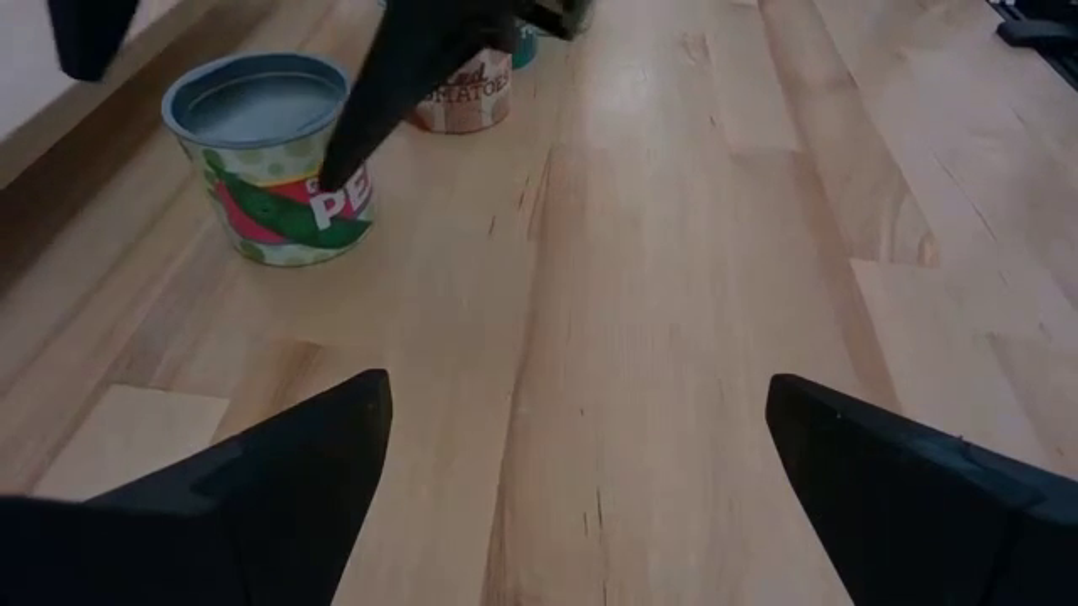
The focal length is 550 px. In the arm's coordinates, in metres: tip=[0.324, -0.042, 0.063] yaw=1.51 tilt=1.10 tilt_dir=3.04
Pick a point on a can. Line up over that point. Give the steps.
Can: at (253, 106)
Where the gripper would land: (559, 537)
Offset right in the image ≈ -0.118 m
Offset up in the image ≈ 0.135 m
Image right, in the arm's axes = (cos(yaw), sin(yaw)) = (cos(1.51), sin(1.51)) = (0.061, 0.998)
Image up, in the arm's axes = (-sin(yaw), cos(yaw)) = (-0.998, 0.061)
Move = offset right × image right + offset up × image up = -0.118 × (0.061, 0.998) + 0.135 × (-0.998, 0.061) = (-0.142, -0.110) m
Target = tip + move = (0.324, -0.042) + (-0.142, -0.110) = (0.182, -0.152) m
Length of the move = √((-0.142)² + (-0.110)²) = 0.180 m
Already lined up (within 0.02 m)? 0.180 ≥ 0.02, so no
